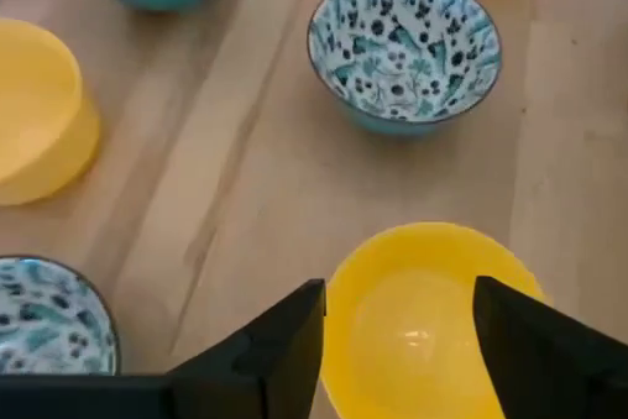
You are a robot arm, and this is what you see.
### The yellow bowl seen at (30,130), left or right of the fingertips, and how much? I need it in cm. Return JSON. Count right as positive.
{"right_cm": -23.0}

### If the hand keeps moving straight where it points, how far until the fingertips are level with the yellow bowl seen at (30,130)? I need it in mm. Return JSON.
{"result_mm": 174}

